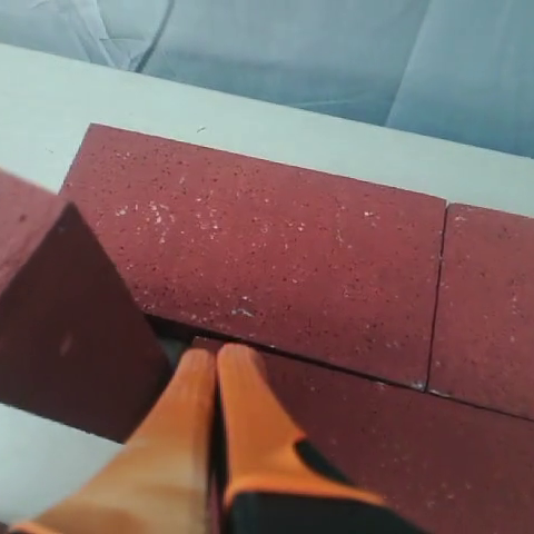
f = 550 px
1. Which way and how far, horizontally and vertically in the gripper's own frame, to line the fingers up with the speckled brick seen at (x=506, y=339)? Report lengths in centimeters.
right by 15.8 cm, down by 8.3 cm
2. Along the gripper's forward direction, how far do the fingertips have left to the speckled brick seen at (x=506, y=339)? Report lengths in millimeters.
162 mm
